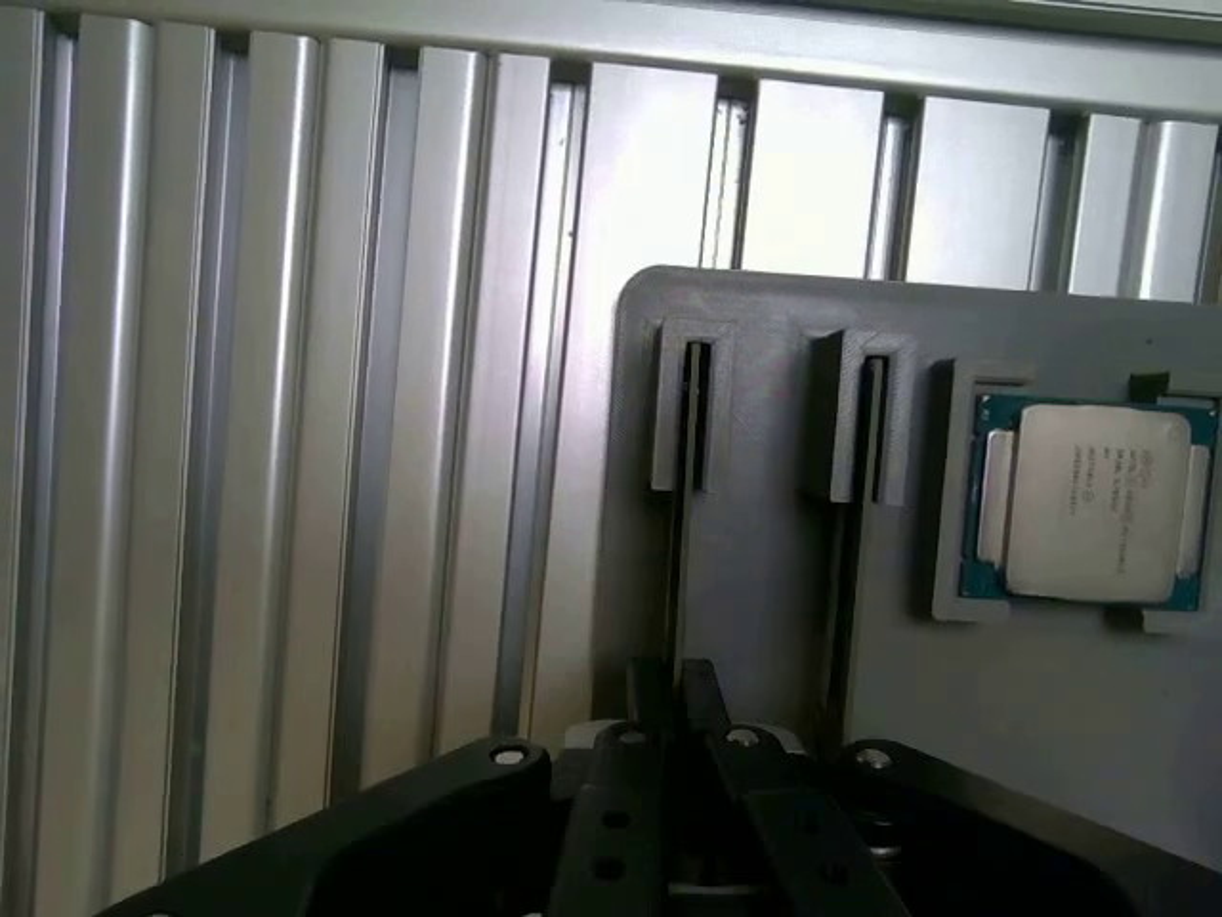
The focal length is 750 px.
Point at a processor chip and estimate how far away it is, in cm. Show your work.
Location: (1089, 491)
Opposite edges: (972, 494), (1202, 509)
Size in the image = sqrt((1202 - 972)**2 + (509 - 494)**2) = 230 px
Actual size ~ 5.1 cm
Distance = focal length * actual size / size in the image = 750 * 5.1 / 230 = 16.6 cm
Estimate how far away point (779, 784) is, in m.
0.095
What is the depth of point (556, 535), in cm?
18.0
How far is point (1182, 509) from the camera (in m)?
0.160
